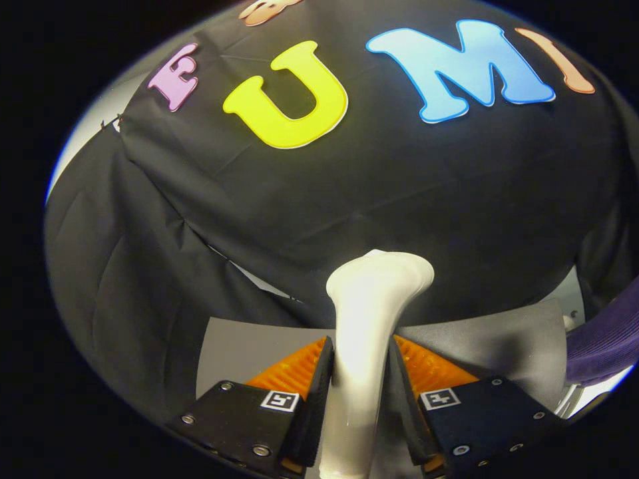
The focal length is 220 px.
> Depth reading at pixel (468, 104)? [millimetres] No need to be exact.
285 millimetres or so.
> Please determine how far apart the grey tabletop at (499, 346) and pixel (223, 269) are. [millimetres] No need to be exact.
905 millimetres
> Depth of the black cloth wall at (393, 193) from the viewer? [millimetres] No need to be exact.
About 545 millimetres from the camera.
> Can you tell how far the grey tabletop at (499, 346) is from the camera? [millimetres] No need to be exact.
Roughly 101 millimetres.
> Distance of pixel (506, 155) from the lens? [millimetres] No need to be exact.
The depth is 326 millimetres.
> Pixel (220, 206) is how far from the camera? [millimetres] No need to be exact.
It's roughly 704 millimetres from the lens.
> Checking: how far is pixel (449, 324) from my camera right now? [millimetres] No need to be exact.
It's 140 millimetres away.
